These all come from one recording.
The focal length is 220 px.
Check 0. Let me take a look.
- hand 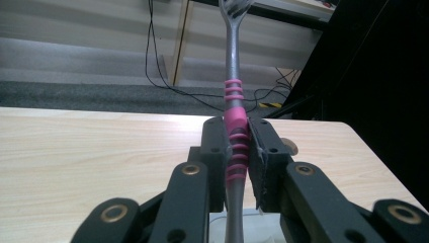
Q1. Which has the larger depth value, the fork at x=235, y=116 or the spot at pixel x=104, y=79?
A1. The spot at pixel x=104, y=79

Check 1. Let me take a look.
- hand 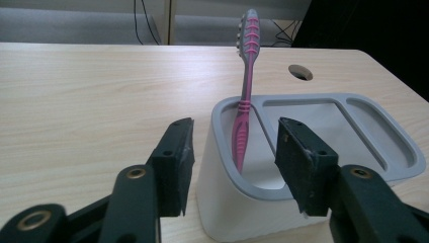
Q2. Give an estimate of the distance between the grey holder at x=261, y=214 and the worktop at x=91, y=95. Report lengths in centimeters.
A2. 25.3 centimetres

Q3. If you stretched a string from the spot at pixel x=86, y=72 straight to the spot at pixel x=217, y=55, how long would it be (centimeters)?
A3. 21.5 centimetres

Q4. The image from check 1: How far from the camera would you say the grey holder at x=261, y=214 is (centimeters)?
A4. 13.9 centimetres

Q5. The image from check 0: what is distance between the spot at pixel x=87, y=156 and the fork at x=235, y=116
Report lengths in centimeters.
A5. 31.0 centimetres

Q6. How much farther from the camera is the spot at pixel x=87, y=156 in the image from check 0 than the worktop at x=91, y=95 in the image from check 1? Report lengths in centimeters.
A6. 5.2 centimetres

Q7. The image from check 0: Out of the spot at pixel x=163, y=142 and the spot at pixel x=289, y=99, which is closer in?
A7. The spot at pixel x=163, y=142

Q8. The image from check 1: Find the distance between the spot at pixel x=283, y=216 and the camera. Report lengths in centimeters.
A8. 15.8 centimetres

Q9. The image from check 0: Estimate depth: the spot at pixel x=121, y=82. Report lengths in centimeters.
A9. 151.6 centimetres

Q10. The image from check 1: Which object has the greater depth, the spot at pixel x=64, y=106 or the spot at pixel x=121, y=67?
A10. The spot at pixel x=121, y=67

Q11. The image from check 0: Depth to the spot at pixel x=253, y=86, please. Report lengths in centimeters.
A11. 206.9 centimetres

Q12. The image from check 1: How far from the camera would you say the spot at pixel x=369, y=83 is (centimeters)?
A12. 44.8 centimetres

